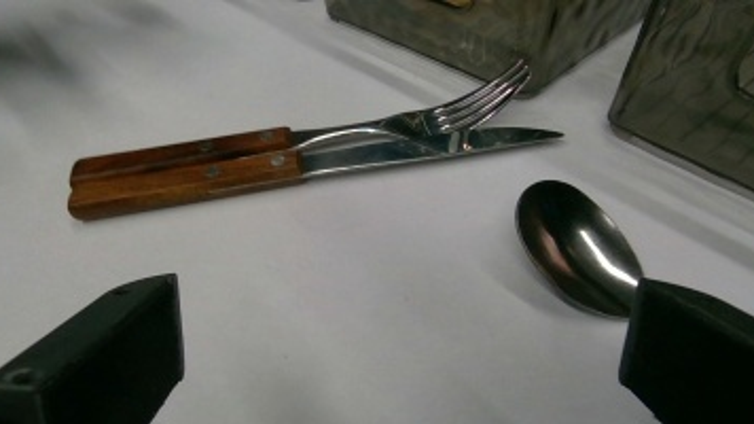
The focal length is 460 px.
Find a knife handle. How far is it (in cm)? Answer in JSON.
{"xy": [140, 191], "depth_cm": 18.8}
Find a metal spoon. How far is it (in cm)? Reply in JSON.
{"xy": [572, 238], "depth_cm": 14.0}
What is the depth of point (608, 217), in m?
0.163
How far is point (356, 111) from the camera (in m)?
0.218
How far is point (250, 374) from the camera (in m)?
0.141
